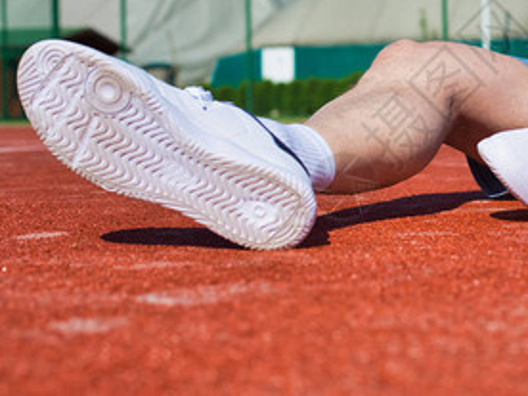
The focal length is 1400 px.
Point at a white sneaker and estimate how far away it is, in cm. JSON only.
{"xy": [167, 144], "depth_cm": 135.4}
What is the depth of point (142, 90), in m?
1.339
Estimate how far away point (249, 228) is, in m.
1.384
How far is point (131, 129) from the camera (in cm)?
135.1
